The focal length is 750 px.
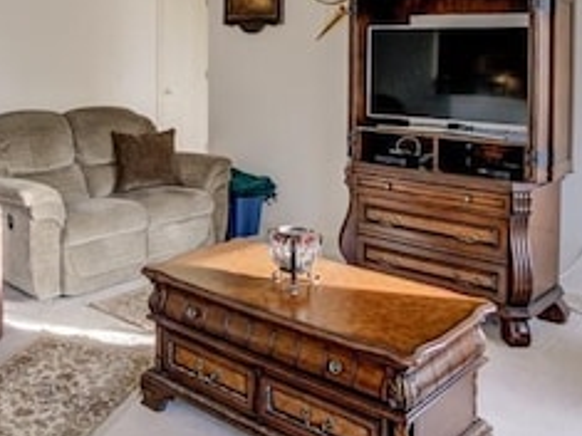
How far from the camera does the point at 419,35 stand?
4.15m

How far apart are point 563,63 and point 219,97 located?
2508mm

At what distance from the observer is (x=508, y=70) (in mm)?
3906

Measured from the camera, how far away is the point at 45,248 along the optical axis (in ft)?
12.9

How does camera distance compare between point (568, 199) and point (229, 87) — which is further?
point (229, 87)

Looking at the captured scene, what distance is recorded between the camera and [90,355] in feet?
11.0

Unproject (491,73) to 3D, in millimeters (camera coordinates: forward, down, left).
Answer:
(3963, -758, -1009)

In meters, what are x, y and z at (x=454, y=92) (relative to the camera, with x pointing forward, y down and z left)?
(4.10, -0.68, -0.85)

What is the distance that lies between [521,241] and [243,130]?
92.2 inches

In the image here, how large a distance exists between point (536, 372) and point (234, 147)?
2774 millimetres

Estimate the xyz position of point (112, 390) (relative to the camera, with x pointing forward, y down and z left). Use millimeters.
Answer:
(3054, 673, 722)

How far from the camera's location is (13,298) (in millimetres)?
4004

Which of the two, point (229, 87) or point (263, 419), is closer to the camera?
point (263, 419)

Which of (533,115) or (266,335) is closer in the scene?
(266,335)

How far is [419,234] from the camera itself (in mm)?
4100

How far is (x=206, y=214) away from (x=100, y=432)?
2.28 meters

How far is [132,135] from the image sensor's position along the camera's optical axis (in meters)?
4.96

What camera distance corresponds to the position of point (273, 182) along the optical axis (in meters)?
5.38

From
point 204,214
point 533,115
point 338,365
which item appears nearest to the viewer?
point 338,365

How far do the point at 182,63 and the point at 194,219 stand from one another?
2.26 meters

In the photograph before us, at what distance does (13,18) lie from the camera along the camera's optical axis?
5.16m

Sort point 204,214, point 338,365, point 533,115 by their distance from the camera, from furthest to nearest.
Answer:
point 204,214 → point 533,115 → point 338,365

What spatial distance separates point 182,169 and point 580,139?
240 cm
